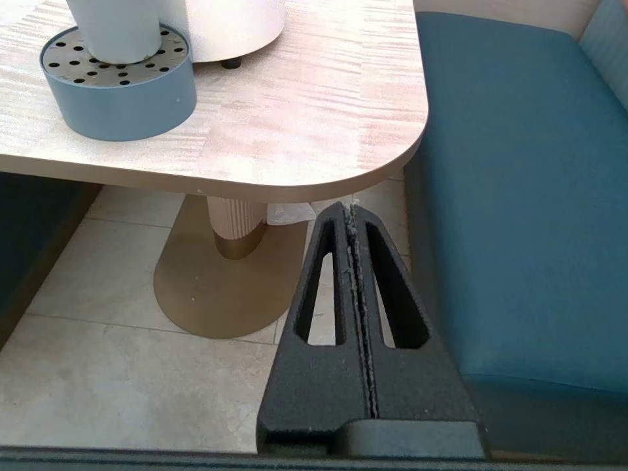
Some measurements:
Looking at this photo, what's the depth of the spot at pixel (163,318), in inches? Just the number. Answer: 41.9
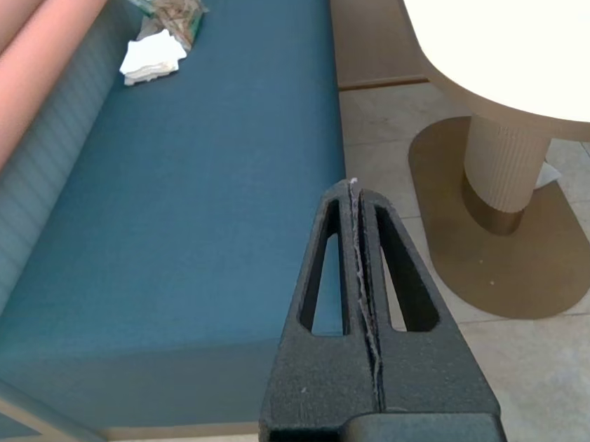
Looking at this photo, what's the depth of the spot at pixel (189,1), in inches? Just the number. Answer: 45.5
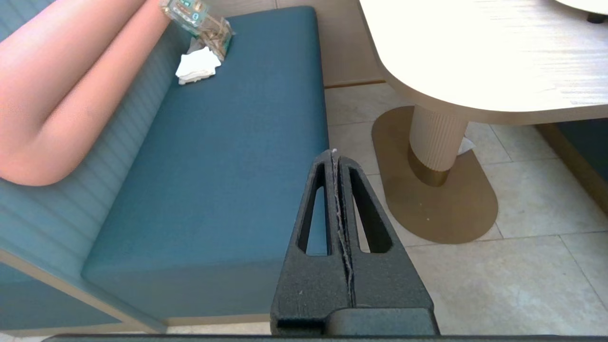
Looking at this photo, what's the depth of the spot at pixel (331,134), in inches? Just the number. Answer: 57.1
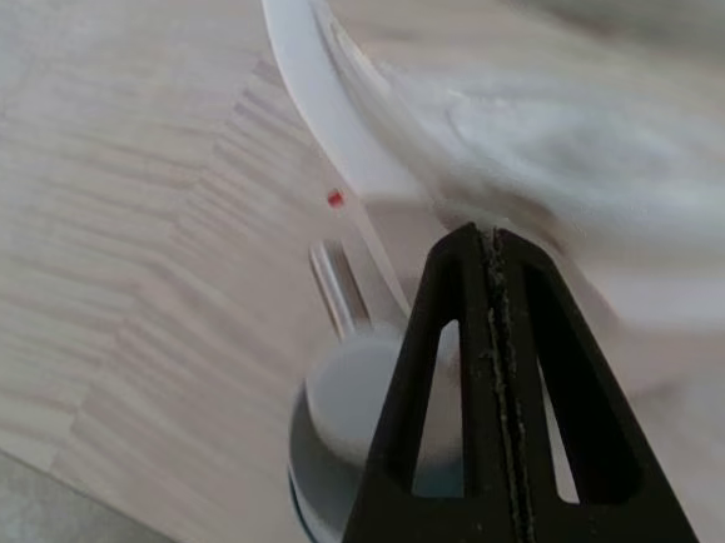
Looking at this photo, what's the depth of the spot at pixel (88,89), in inches? Just the number. Answer: 19.5
